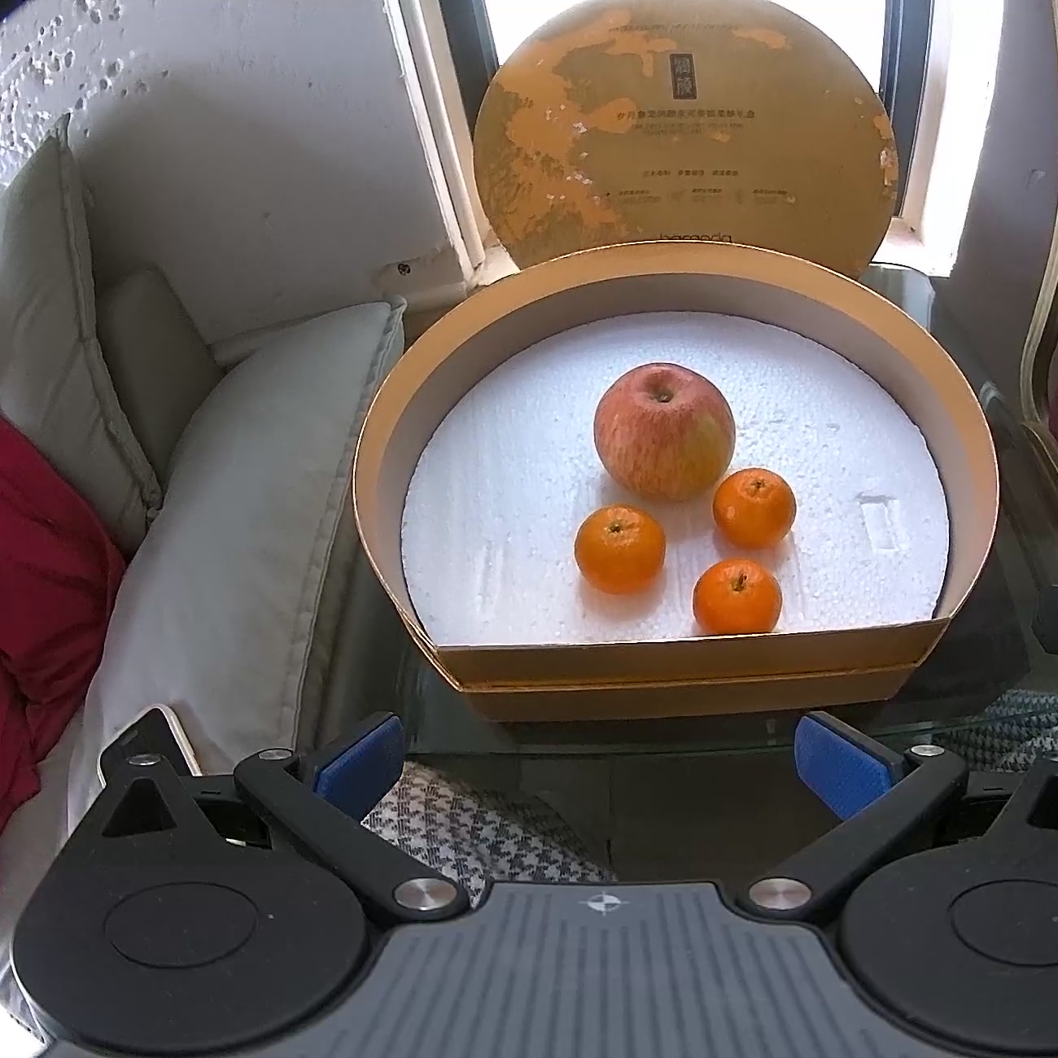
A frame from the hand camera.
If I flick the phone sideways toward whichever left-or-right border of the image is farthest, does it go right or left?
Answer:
right
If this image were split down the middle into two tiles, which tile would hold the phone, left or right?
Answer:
left
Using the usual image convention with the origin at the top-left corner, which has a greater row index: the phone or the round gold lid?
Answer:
the phone
